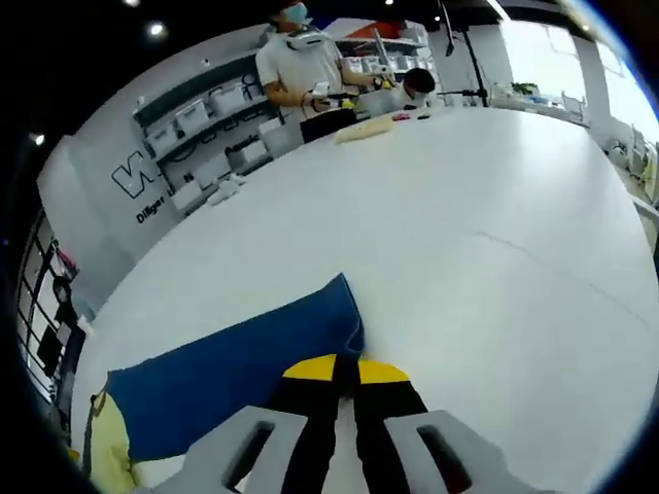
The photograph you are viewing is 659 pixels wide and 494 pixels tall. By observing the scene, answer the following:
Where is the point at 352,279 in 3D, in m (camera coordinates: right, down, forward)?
(0.010, 0.018, 0.182)

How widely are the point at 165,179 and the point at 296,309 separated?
2567 millimetres

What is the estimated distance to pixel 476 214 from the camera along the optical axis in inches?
7.42

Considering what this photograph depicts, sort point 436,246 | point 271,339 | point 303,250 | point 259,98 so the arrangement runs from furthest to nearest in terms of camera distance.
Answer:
point 259,98 > point 303,250 > point 436,246 > point 271,339

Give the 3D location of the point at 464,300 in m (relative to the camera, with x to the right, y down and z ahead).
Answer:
(0.084, 0.028, 0.130)

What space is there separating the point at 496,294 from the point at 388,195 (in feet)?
0.630

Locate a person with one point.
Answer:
(304, 67)

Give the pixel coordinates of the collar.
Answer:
(95,410)

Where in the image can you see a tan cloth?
(358, 129)

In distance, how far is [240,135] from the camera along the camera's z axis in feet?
6.731

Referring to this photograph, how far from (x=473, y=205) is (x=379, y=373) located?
0.661 feet

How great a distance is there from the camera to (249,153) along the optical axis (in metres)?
1.795

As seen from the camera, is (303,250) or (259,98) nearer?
(303,250)

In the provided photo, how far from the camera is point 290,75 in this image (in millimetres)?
781

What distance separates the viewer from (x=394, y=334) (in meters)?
0.131

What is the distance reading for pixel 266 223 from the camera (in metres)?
0.337

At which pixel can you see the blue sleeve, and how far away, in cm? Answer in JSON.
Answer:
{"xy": [227, 376], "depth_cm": 13.8}

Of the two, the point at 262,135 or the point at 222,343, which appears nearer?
the point at 222,343

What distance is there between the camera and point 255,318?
6.92 inches

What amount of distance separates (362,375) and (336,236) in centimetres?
17.1

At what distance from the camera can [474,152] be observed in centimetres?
30.9
